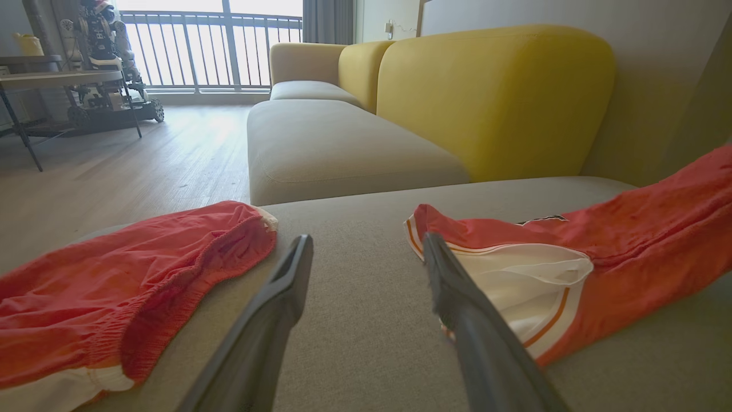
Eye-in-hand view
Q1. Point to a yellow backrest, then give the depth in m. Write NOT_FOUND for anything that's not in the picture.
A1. (491, 92), 0.71 m

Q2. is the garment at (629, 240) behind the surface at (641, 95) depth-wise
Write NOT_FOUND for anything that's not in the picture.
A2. no

